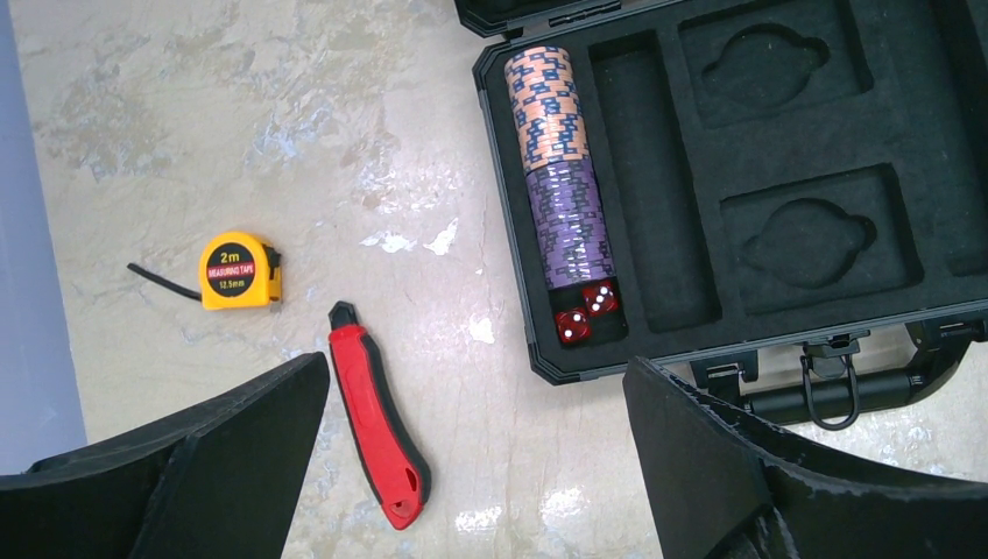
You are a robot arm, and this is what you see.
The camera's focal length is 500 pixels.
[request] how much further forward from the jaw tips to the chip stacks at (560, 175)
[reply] Approximately 0.150 metres.
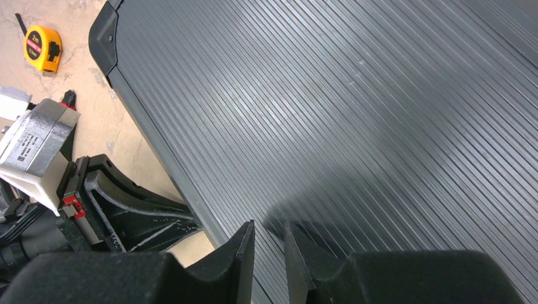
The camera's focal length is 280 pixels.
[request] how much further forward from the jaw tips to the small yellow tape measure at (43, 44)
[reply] Approximately 0.300 metres.
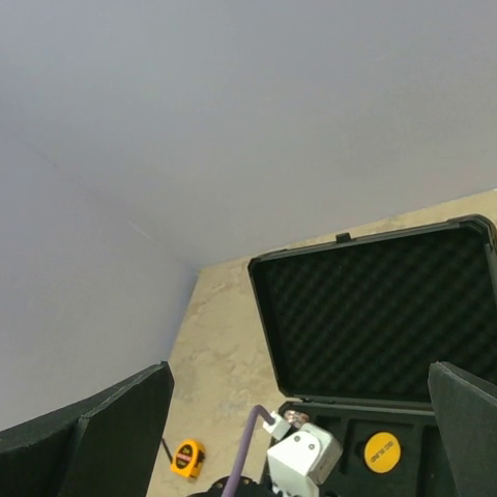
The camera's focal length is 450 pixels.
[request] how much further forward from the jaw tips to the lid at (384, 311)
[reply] Approximately 0.280 metres.
